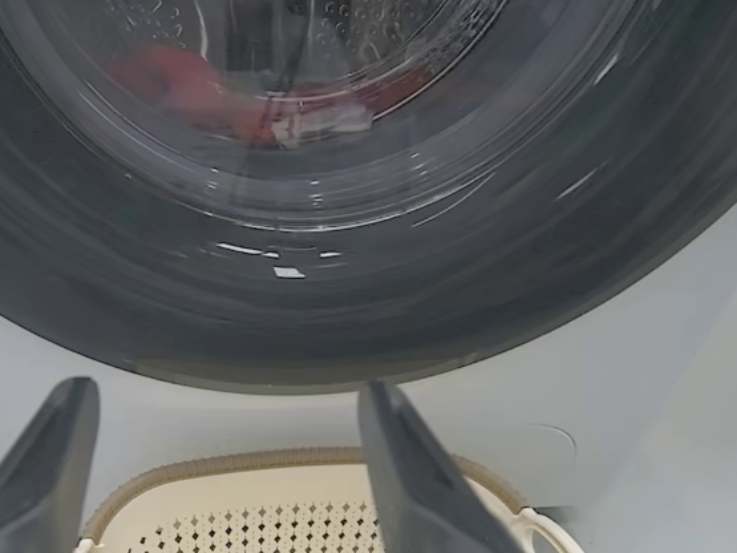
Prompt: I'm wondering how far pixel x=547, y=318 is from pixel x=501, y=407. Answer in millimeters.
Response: 131 mm

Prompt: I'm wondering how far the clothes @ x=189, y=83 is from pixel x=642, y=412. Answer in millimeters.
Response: 383 mm

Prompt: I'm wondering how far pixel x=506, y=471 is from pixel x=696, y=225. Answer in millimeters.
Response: 250 mm

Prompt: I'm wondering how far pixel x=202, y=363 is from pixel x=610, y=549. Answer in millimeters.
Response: 411 mm

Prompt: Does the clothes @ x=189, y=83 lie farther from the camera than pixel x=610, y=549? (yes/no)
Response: no

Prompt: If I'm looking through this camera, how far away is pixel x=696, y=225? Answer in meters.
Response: 0.334 m

